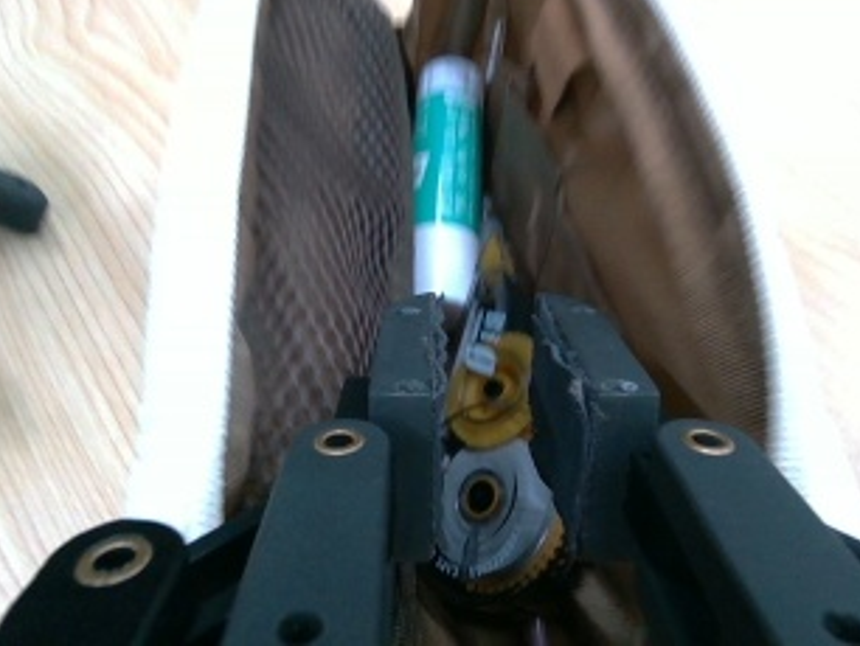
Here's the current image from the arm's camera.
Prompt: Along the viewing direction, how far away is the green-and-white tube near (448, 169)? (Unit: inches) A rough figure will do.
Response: Approximately 7 inches.

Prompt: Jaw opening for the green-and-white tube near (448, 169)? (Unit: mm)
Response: Approximately 20 millimeters.

